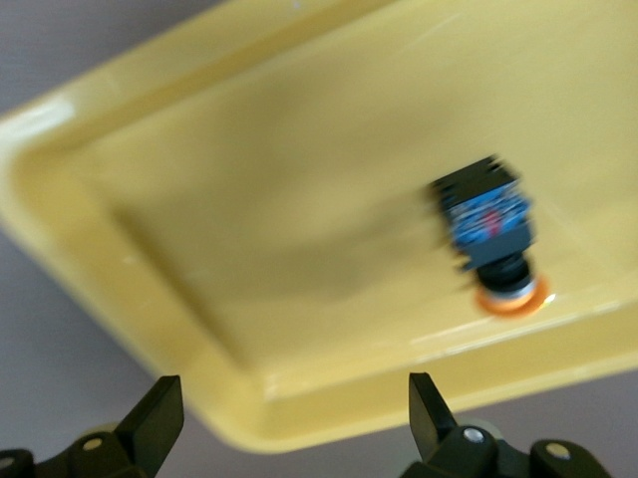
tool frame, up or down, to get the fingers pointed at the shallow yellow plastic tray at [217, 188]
Up.
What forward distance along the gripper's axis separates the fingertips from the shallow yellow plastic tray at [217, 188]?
4.0cm.
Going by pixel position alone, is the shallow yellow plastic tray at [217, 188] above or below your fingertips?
Above.
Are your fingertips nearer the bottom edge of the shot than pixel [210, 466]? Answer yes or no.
No.
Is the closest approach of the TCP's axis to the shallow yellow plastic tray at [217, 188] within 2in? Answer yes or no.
No.
